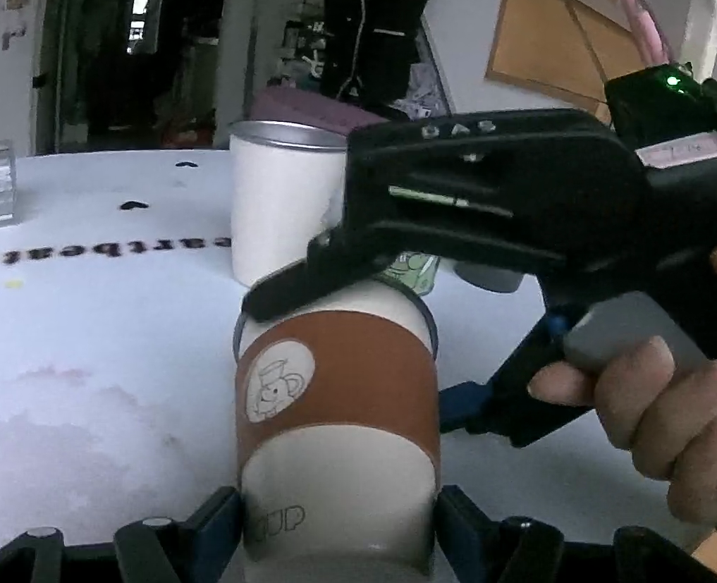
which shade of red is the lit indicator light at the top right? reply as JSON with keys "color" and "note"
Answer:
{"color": "green", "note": "the lit indicator is green, not red"}
I'm trying to tell which is farther from the camera, the white metal-rimmed cup at (281, 208) or the brown sleeve at (364, 373).
Answer:
the white metal-rimmed cup
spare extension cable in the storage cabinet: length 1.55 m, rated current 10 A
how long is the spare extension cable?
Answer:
The spare extension cable is 1.55 m long.
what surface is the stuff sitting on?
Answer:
a white tabletop with dark printed lettering
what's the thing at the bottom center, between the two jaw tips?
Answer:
It's a white cup with a brown band around it and a small cartoon drawing on the band.
